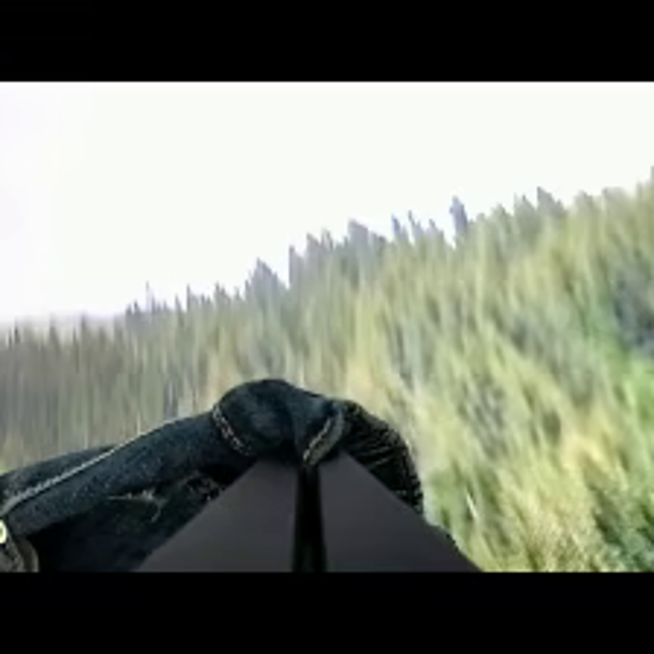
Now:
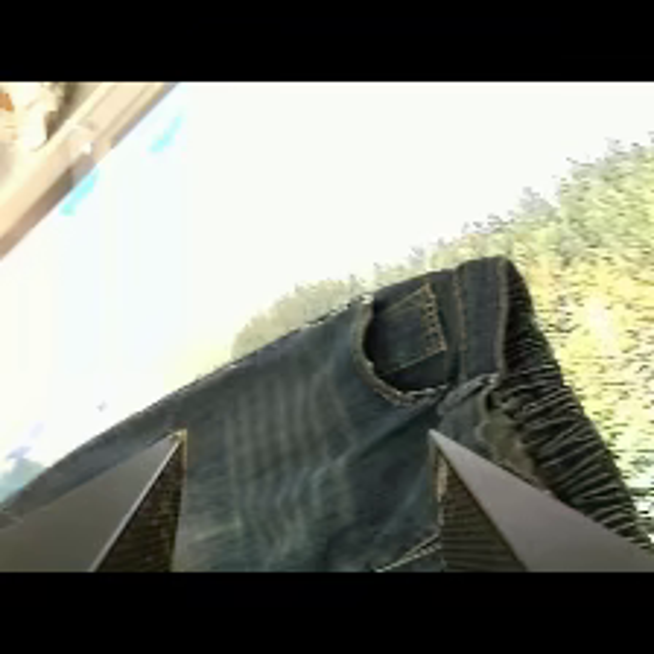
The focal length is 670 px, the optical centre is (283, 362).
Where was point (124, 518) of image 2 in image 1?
on the gripper
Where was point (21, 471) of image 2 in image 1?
out of view
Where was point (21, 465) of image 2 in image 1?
out of view
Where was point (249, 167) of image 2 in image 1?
out of view
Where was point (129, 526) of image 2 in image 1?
on the gripper
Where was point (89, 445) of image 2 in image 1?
out of view
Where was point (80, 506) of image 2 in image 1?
on the gripper
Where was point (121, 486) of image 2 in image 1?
on the gripper
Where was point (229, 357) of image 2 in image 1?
out of view
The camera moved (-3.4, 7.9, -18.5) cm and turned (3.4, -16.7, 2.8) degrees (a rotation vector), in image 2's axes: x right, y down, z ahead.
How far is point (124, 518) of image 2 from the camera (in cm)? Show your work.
In image 1: it moves with the camera, so can't triangulate
Depth by eye ≈ 12.3 cm
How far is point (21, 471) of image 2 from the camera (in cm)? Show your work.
In image 1: out of view, so can't triangulate
Depth by eye ≈ 72.4 cm
